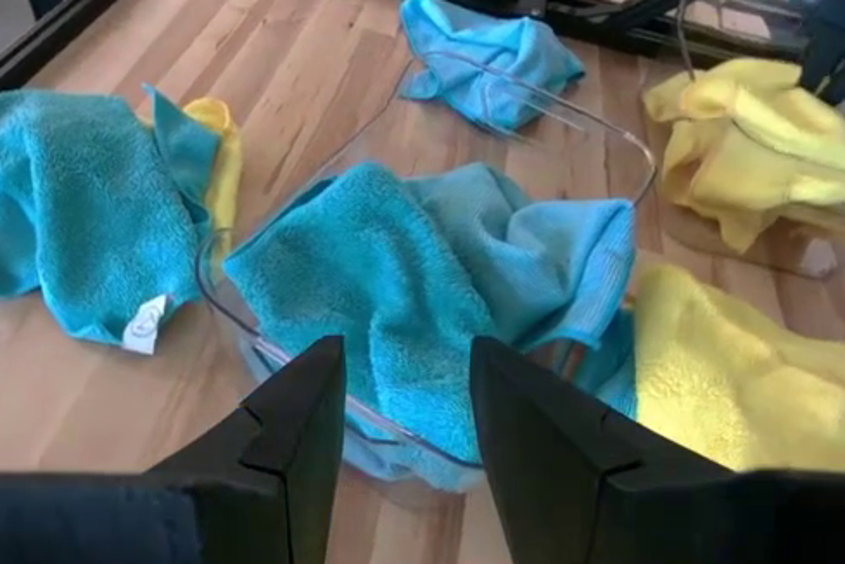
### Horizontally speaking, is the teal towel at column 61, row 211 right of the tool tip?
No.

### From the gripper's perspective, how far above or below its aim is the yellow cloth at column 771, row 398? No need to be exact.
Down: 10 cm.

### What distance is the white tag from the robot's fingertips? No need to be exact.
25 cm.

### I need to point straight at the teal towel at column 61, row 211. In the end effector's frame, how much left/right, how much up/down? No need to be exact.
Left: 19 cm / down: 3 cm.

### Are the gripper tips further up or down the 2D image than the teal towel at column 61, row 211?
Down.

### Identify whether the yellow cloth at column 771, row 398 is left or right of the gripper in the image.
Right.

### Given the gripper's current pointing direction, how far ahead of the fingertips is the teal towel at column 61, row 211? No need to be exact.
23 cm.

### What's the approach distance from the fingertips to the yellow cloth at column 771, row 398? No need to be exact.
15 cm.

